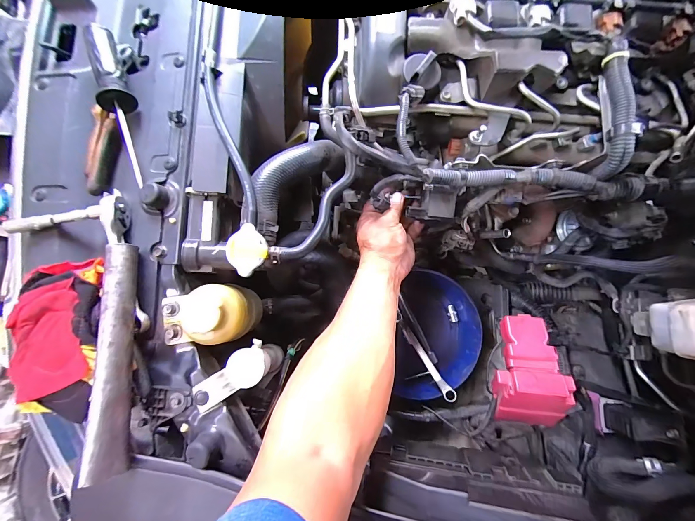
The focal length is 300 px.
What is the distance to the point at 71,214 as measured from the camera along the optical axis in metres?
0.37

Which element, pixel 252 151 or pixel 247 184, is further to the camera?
pixel 252 151

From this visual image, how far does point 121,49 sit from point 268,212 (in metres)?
0.33

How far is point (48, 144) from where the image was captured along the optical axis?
0.41 m

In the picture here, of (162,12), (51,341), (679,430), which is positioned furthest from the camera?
(162,12)

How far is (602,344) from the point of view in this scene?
56.6 centimetres

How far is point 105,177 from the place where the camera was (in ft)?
1.32

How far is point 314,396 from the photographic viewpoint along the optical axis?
29.2 centimetres

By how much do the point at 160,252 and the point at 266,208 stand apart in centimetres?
14.5

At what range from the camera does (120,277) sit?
0.34 meters

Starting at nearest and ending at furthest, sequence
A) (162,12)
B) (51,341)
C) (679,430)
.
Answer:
(51,341)
(679,430)
(162,12)

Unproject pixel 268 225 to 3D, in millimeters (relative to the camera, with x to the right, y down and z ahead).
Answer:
(-97, -43, 369)

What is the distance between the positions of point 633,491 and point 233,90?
70.7 cm

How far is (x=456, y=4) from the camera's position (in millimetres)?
370

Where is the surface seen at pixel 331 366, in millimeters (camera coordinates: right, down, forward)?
(-17, 111, 315)

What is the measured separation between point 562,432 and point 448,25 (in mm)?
613

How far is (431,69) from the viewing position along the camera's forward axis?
0.37 meters

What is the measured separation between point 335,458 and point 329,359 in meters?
0.09

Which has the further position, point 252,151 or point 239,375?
point 252,151

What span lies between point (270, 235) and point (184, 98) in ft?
0.73

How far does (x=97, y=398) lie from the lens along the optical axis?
0.990 ft

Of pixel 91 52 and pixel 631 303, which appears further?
pixel 631 303

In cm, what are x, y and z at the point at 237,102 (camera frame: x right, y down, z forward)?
(-13.9, -19.9, 37.7)
